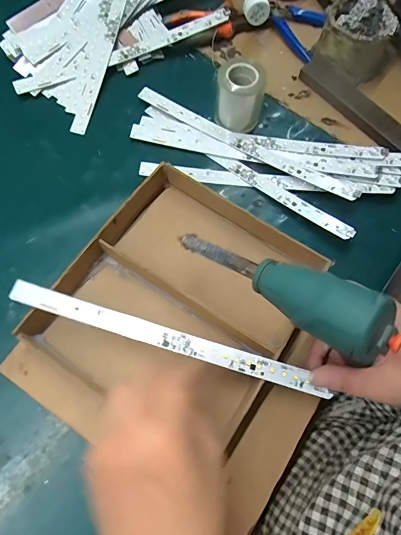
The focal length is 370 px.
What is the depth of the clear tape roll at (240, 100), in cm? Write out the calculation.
Edges: (241, 58), (241, 133)
Physical span ≈ 8.6 cm
Span in pixels = 133 − 58 = 75 px
Depth = focal length × physical span ÷ span in pixels = 370 × 8.6 ÷ 75 = 42.4 cm
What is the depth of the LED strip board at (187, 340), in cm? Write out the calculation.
Edges: (10, 291), (332, 393)
Physical span ≈ 28.9 cm
Span in pixels = √((332 − 10)² + (393 − 291)²) = 338 px
Depth = focal length × physical span ÷ span in pixels = 370 × 28.9 ÷ 338 = 31.6 cm
